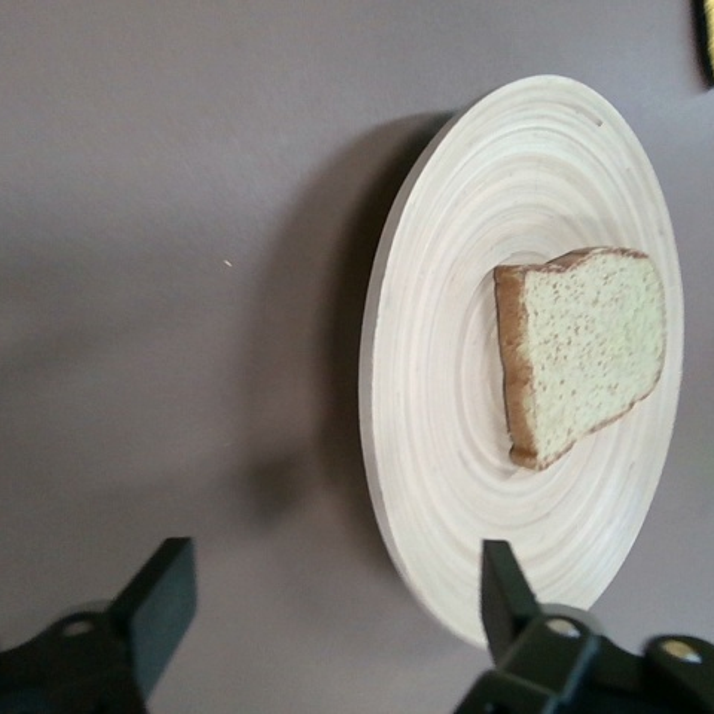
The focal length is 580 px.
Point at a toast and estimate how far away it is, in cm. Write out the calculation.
Pixel: (585, 353)
Opposite edges: (574, 251), (592, 431)
Apparent span = sqrt((592 - 574)^2 + (431 - 251)^2) = 181 px
True span: about 11.2 cm
Depth = focal length * true span / apparent span = 580 * 11.2 / 181 = 35.9 cm
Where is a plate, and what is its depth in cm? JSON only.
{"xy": [436, 374], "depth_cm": 28.4}
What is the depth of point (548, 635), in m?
0.107
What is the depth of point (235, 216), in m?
0.224
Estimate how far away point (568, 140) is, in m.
0.319
